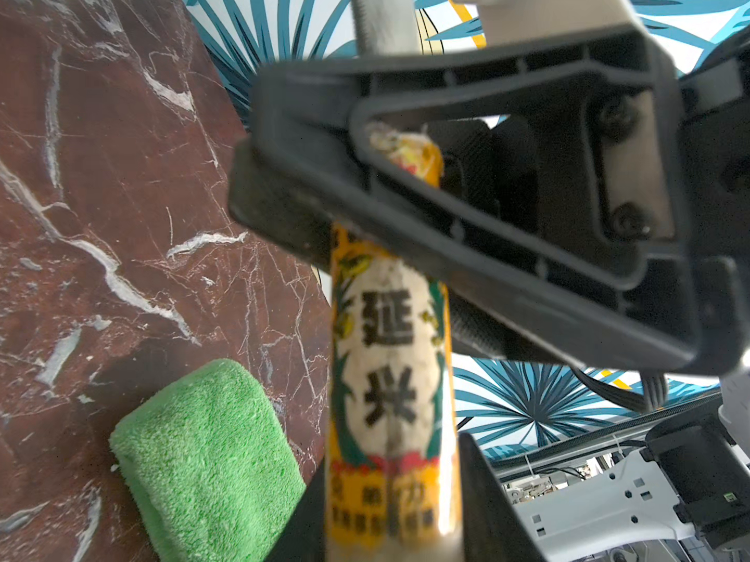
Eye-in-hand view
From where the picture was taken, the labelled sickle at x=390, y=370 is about 6 cm away.
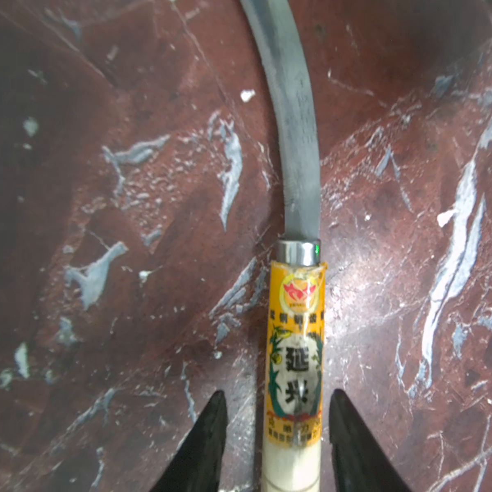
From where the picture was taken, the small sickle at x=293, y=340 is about 10 cm away.
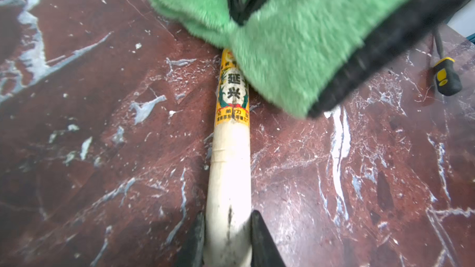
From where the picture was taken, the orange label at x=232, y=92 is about 11 cm away.
